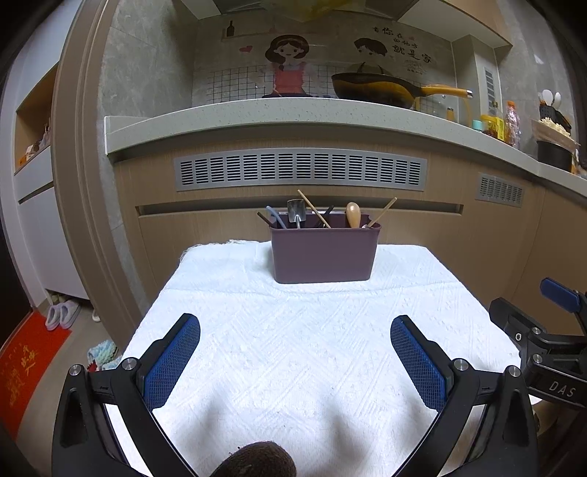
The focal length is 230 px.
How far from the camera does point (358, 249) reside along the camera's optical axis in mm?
372

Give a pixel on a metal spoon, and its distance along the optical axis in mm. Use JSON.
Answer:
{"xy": [295, 212], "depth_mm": 409}

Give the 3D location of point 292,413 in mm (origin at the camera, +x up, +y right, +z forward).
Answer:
(-169, -2, 185)

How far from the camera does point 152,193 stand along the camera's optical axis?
468 mm

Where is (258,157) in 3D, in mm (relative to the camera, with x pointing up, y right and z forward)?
(190, -76, 446)

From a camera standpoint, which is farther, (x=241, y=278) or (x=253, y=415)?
(x=241, y=278)

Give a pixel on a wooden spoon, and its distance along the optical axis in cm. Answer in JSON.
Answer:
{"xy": [353, 214], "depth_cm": 41.3}

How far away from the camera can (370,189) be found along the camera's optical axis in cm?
47.7

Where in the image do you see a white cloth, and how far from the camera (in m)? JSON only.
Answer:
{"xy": [293, 348], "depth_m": 0.268}

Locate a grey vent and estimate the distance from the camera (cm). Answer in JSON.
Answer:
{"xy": [301, 168], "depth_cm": 45.8}

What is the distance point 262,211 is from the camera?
1.645 feet

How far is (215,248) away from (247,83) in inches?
32.03

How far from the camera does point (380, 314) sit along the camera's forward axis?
31.9cm

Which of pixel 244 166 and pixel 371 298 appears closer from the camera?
pixel 371 298

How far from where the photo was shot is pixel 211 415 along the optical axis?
174mm

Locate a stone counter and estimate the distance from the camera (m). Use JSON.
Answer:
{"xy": [293, 113], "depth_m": 0.386}

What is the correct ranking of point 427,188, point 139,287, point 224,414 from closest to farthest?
point 224,414 < point 427,188 < point 139,287

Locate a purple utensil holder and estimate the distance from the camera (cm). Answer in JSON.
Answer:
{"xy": [324, 253], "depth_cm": 37.2}

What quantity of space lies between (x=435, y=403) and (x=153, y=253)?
658mm

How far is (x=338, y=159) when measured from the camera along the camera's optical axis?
44.9 centimetres

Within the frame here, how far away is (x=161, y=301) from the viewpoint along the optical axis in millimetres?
338

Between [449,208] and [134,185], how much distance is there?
2.739 feet

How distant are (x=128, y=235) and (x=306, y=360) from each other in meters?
0.58
